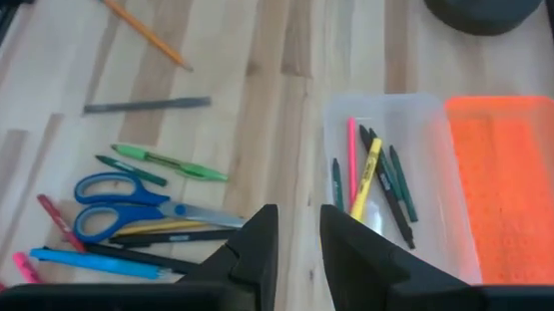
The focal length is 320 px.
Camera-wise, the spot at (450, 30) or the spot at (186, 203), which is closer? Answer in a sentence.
The closer one is the spot at (186, 203).
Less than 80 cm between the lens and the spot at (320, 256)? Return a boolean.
true
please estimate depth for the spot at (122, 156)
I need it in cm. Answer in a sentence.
It's 36.2 cm away.
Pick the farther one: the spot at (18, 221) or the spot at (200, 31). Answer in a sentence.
The more distant is the spot at (200, 31).
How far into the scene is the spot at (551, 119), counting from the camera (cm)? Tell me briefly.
Close to 37.6 cm.
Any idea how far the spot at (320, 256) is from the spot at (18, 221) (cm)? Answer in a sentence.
It comes to 32.2 cm.
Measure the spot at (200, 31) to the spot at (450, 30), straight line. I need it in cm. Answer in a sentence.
It's about 33.6 cm.
